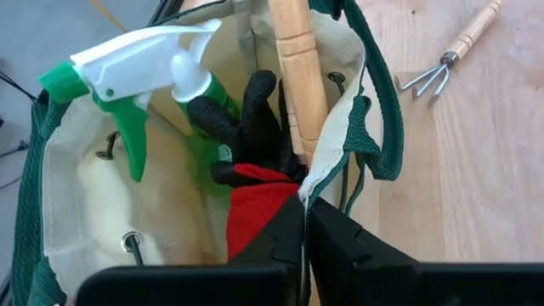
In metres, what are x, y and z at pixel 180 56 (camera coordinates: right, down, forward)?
(-0.051, -0.054, 0.149)

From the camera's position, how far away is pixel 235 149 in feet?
0.532

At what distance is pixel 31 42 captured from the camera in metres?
2.203

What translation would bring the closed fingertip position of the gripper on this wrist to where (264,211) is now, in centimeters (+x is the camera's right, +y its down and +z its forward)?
(-1.5, 0.7, 1.8)

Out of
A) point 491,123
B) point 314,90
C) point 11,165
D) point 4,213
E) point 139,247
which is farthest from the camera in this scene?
point 11,165

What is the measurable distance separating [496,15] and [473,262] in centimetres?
26.0

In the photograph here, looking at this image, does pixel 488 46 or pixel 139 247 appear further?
pixel 488 46

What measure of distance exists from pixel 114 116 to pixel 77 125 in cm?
2.8

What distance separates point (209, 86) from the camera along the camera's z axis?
6.41 inches

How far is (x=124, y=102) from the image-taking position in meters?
0.143

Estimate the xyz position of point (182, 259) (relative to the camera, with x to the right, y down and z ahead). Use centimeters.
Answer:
(-5.6, 6.3, 16.7)

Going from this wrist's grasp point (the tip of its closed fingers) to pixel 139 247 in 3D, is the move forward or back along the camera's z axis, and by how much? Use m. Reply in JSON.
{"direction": "forward", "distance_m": 0.034}

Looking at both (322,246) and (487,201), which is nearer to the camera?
(322,246)

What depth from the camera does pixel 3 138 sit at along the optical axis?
1.725 metres

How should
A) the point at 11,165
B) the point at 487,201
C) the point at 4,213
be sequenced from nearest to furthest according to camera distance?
1. the point at 487,201
2. the point at 4,213
3. the point at 11,165

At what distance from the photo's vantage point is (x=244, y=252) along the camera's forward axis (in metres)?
0.063

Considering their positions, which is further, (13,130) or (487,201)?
(13,130)

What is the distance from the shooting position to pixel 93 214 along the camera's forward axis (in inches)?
5.77

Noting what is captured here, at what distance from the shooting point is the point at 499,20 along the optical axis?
0.935 feet

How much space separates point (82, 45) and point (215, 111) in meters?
2.462

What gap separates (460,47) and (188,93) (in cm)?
26.4

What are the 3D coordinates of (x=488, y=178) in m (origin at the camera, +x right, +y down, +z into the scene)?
(0.170, 0.018, 0.216)

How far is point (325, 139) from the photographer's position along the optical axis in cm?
11.0

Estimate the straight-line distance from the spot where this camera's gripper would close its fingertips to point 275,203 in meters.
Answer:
0.021

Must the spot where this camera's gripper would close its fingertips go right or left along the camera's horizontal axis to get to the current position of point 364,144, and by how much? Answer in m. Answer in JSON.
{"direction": "right", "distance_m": 0.025}

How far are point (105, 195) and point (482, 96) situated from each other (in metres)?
0.310
